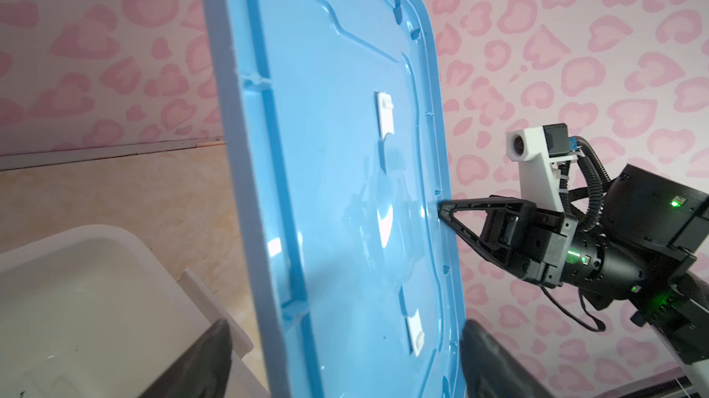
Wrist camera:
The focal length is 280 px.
delta to the blue lid (gripper frame): Left 0.4 inches; up 3.5 inches; forward 3.3 inches.
shift to point the jaws at the white side latch at <382, 99>: Right 1.1 inches; up 1.9 inches.
depth at the white side latch at <382, 99>: 7.3 inches.
